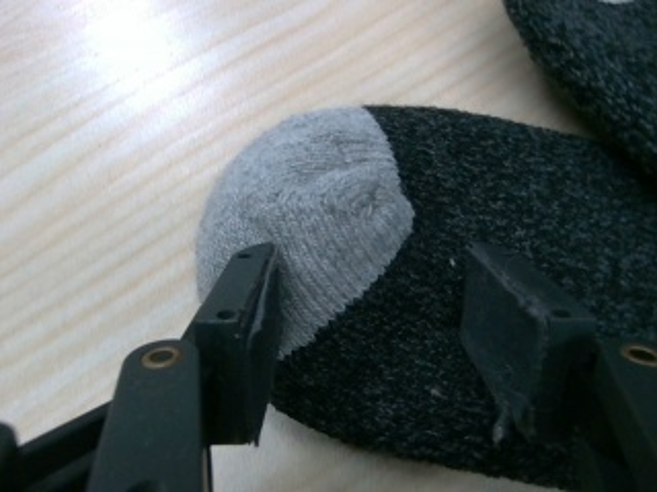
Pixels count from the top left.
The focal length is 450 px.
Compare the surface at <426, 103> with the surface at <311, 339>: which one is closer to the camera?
The surface at <311, 339> is in front.

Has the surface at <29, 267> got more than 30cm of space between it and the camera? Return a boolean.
False

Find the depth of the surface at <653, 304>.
That's 9.1cm.

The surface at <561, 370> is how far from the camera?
The surface at <561, 370> sits about 6.7cm away.

